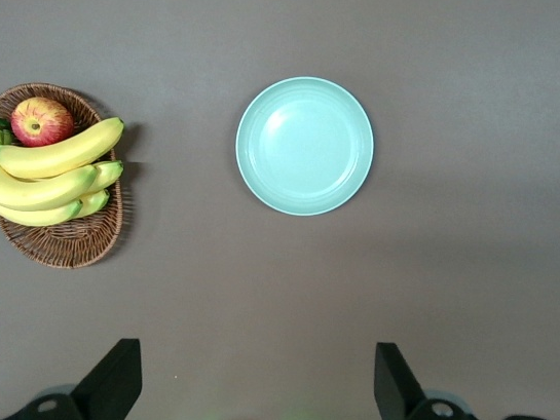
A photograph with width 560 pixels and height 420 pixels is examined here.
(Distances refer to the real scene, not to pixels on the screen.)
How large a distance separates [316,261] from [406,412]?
526mm

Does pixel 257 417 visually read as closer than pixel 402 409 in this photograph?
No

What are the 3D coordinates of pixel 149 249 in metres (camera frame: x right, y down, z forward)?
(-0.212, 0.064, 0.648)

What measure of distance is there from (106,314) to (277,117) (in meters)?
0.440

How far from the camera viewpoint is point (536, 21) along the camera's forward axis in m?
0.550

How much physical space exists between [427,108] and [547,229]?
270mm

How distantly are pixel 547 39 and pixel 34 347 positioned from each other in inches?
37.49

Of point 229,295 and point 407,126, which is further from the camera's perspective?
point 229,295

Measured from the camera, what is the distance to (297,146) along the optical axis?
59.7 cm

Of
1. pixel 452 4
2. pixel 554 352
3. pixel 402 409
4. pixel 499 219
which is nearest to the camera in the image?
pixel 402 409

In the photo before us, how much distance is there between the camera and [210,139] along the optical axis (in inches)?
23.85

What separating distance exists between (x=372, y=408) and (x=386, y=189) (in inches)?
15.31

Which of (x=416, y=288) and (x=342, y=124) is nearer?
(x=342, y=124)

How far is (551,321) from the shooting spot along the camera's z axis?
0.641 m

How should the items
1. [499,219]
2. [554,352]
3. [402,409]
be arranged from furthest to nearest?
1. [554,352]
2. [499,219]
3. [402,409]

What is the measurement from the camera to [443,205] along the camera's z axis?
61.0cm

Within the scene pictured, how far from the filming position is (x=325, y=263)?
638 millimetres

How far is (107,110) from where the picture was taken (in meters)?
0.603

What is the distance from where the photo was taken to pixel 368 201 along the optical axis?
61.3cm

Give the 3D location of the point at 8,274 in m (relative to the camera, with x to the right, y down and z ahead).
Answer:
(-0.457, 0.109, 0.669)

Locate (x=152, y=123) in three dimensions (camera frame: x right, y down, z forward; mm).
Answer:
(-193, -130, 605)

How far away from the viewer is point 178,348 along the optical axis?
0.684 m

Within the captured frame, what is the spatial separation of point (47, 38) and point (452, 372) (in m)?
0.829
